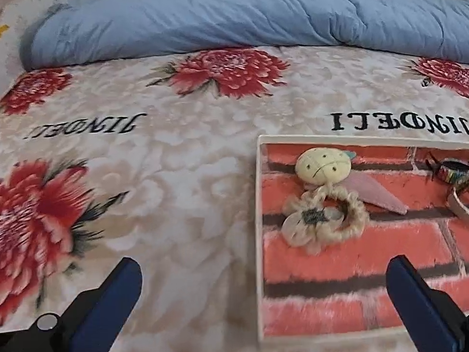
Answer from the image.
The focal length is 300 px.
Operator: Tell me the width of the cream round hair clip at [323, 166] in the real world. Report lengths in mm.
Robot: 59 mm.
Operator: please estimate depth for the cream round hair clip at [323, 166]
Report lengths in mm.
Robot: 296 mm.
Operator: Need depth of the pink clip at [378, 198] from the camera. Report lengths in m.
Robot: 0.299 m.
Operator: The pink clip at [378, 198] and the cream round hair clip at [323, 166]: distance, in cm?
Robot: 7.0 cm.
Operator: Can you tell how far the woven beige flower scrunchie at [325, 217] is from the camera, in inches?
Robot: 11.0 in.
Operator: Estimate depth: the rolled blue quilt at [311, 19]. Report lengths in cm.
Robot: 65.4 cm.
